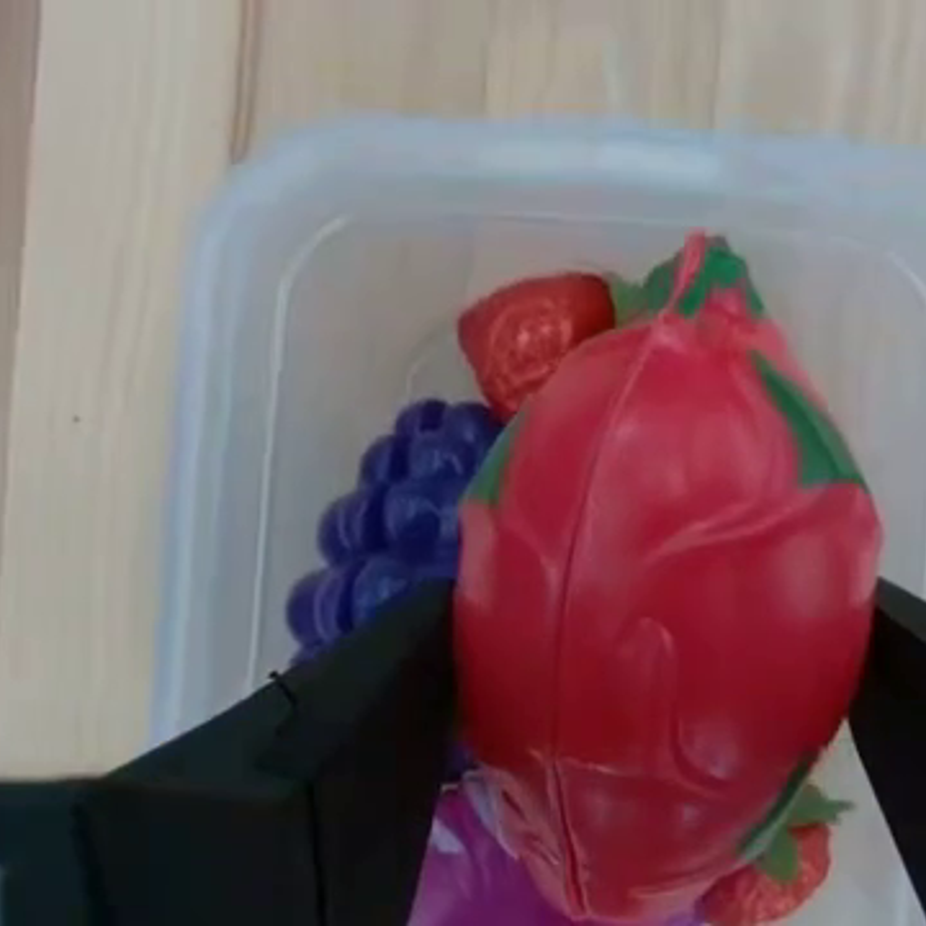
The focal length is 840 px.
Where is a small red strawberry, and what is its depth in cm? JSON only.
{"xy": [533, 335], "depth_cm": 13.5}
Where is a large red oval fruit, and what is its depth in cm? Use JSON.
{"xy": [664, 682], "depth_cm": 7.8}
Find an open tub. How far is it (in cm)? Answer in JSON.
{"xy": [294, 219], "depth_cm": 17.0}
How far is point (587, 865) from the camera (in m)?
0.082
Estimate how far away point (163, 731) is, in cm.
17.2
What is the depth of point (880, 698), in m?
0.091
